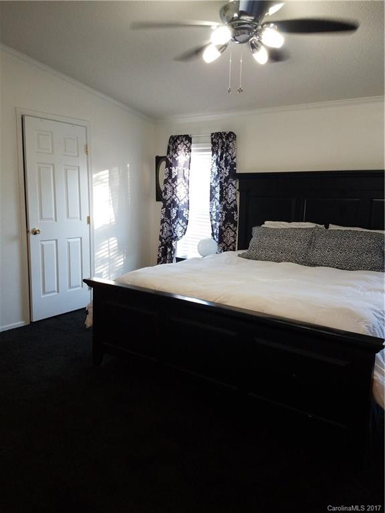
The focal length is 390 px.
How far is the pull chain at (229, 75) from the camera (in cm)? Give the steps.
Edges: (230, 51), (229, 94)
Physical span ≈ 25.4 cm
Span in pixels = √((230 - 229)² + (94 - 51)²) = 43 px
Depth = focal length · physical span / span in pixels = 390 · 25.4 / 43 = 230.4 cm
